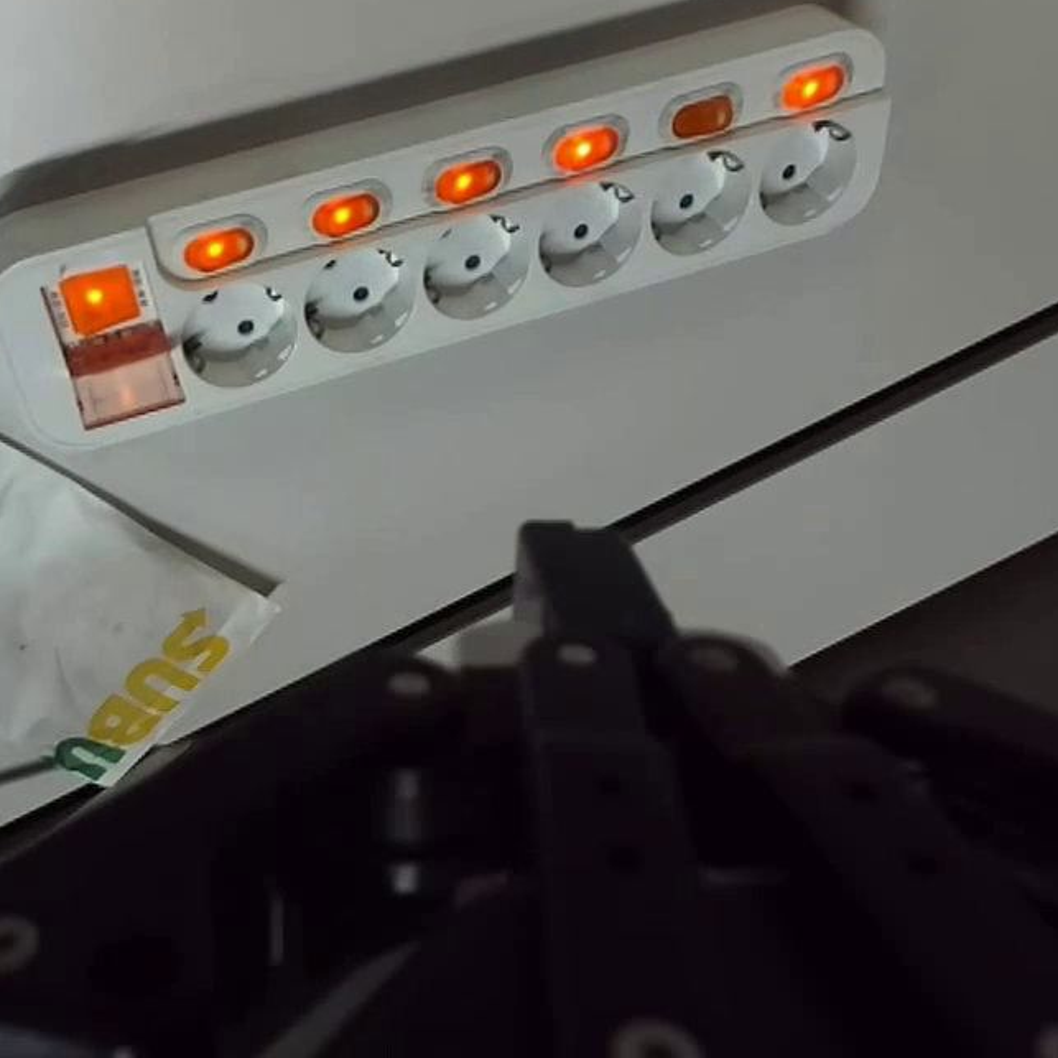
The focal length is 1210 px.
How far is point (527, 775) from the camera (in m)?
0.100
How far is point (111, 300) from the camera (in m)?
0.380
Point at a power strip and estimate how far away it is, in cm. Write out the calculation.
Location: (219, 282)
Opposite edges: (414, 108), (474, 336)
Size in pixels = √((474 − 414)² + (336 − 108)²) = 236 px
Physical size ≈ 8.0 cm
Distance = focal length × physical size ÷ size in pixels = 1210 × 8.0 ÷ 236 = 41.0 cm
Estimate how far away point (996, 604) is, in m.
0.694
